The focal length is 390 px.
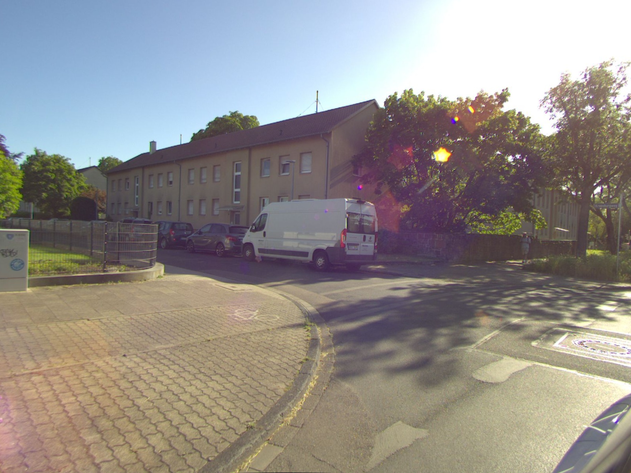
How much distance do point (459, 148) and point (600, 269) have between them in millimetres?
8177

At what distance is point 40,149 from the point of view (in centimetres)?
5040

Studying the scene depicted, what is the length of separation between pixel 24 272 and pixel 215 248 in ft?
33.1

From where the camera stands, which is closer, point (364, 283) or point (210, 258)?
point (364, 283)

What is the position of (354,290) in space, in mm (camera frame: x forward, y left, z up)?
(9442, -906, -1236)

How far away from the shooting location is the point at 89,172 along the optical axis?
63.0 metres

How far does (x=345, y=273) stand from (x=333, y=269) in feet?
5.57

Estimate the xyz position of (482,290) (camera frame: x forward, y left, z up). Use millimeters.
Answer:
(10031, -4106, -1277)

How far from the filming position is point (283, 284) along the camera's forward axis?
1017 centimetres

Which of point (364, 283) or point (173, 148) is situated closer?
point (364, 283)

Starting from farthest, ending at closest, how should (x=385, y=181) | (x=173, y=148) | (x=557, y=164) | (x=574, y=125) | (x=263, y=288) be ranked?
(x=173, y=148)
(x=385, y=181)
(x=557, y=164)
(x=574, y=125)
(x=263, y=288)

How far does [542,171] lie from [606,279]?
785 centimetres

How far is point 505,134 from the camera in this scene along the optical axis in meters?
20.8

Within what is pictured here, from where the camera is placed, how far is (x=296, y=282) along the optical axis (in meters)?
10.4

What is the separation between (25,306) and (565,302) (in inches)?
402

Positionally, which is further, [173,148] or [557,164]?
[173,148]

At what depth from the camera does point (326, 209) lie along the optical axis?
44.3 ft

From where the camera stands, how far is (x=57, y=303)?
19.8 feet

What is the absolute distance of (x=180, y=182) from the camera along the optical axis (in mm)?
36122

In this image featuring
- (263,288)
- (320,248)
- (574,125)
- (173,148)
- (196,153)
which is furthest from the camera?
(173,148)

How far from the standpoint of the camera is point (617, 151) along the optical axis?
1569 cm

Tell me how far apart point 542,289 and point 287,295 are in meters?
6.92

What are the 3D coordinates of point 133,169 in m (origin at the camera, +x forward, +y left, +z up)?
(42.36, 20.39, 7.18)
